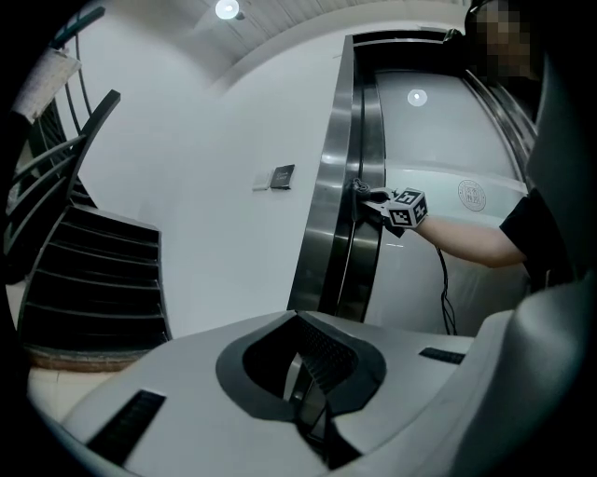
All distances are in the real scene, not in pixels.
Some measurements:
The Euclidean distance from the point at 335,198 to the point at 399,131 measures 544 mm.
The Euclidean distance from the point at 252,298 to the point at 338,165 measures 467 mm.
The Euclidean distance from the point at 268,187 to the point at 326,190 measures 247 mm.
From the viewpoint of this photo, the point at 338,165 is 330 mm away.
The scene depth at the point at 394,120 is 479 mm.
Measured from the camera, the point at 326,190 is 331 mm away.
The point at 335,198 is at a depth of 314 mm.
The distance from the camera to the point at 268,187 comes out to 493 mm.
